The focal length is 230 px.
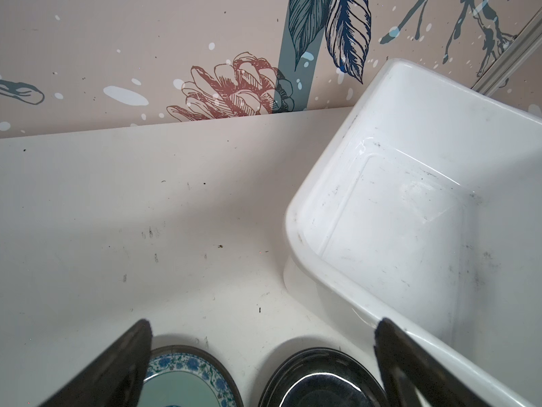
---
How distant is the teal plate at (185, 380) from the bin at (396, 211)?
It's about 15.1 inches.

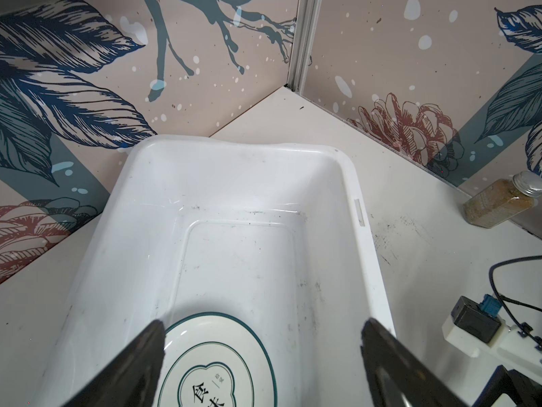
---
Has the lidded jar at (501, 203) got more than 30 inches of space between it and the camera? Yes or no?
no

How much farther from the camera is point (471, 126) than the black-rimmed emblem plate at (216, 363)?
By about 7.0 inches.

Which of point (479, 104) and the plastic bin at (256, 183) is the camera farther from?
Point (479, 104) is the more distant one.

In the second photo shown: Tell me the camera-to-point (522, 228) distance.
19.2 inches or so.

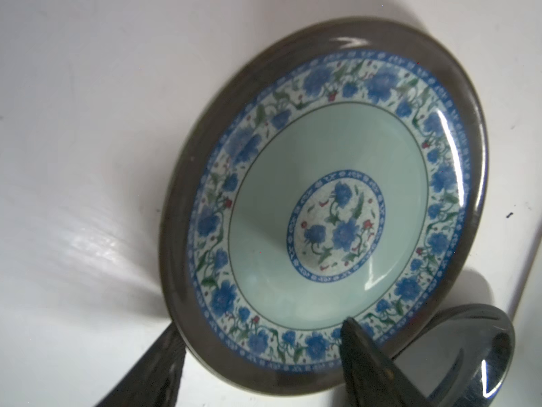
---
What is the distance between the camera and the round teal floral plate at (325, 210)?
Depth: 4.3 inches.

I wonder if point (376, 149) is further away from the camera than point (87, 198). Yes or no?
yes

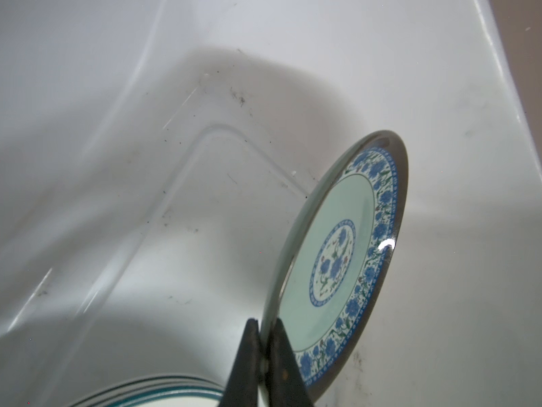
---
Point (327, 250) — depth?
That's 5.2 inches.

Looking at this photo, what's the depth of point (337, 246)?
It's 5.5 inches away.

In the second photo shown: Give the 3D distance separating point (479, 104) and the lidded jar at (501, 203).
Estimated: 7.1 inches.

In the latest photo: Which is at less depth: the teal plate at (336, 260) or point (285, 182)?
That would be the teal plate at (336, 260).

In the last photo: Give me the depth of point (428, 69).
About 5.4 inches.

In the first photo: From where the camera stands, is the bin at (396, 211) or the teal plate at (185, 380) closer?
Looks like the teal plate.

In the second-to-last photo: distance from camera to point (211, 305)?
It's about 3.7 inches away.

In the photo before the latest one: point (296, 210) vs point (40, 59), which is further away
Point (296, 210), by depth.

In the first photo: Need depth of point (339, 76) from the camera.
I'd say 20.1 inches.

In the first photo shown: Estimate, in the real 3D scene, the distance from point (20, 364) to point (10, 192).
It's about 8.6 inches.

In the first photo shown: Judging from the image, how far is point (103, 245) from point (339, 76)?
The distance is about 21.1 inches.

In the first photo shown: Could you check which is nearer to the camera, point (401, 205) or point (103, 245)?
Point (103, 245) is closer.

